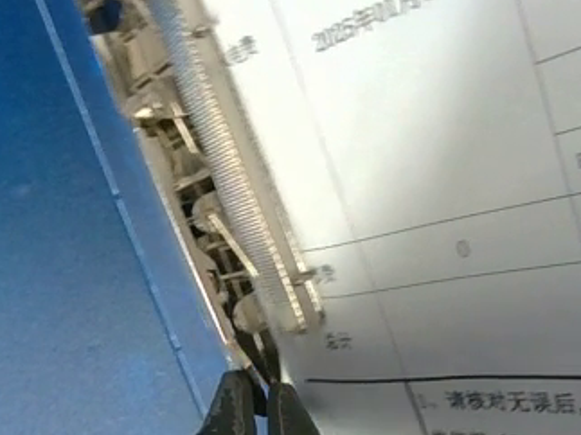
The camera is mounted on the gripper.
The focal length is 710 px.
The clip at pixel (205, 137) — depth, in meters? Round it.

0.14 m

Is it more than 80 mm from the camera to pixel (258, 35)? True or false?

true

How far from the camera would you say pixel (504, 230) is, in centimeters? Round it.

11 cm

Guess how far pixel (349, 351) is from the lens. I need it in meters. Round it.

0.14 m

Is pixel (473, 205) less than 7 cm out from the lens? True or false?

false

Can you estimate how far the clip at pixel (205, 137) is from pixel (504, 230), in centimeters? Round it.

6 cm

